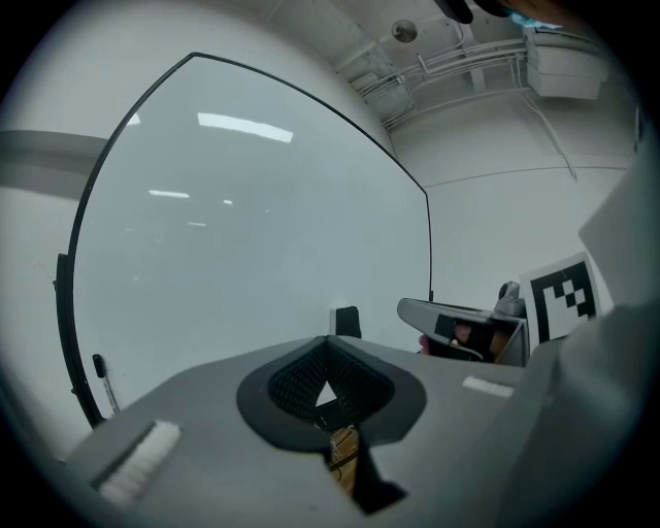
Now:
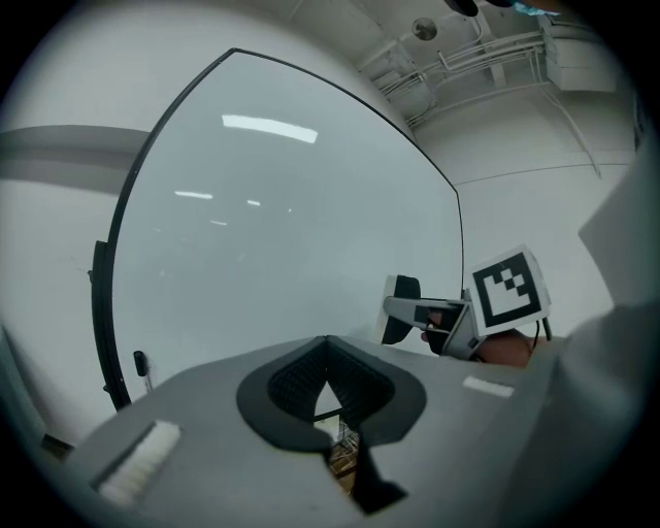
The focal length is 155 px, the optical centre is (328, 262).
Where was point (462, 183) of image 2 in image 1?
[433, 185]
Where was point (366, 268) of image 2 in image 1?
[310, 276]
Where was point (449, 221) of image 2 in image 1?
[415, 222]
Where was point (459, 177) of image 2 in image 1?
[432, 179]
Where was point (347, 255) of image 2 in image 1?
[287, 263]
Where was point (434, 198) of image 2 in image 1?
[398, 200]
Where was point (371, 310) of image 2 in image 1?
[318, 319]
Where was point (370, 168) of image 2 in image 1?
[320, 171]
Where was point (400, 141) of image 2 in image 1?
[361, 143]
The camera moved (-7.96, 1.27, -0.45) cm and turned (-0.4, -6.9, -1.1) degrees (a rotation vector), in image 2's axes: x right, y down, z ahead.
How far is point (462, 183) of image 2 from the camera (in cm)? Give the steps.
In image 1: (433, 185)
Lens distortion: too large to triangulate
Depth by eye ≈ 114.0 cm
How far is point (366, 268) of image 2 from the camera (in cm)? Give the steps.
In image 1: (310, 276)
Lens distortion: small
Without the rotation = (310, 276) rotated by (0.4, 6.9, 1.1) degrees = (328, 275)
Parallax in x = 328 - 366 = -38 px
Pixels from centre = 328 - 328 = 0 px
Depth = (focal length * move right - pixels from centre * move ahead) / parallax = (155 * (-7.96) - 0 * (-0.45)) / (-38) = (-1233.8 - 0) / (-38) = -1233.8 / (-38) = 32.5 cm
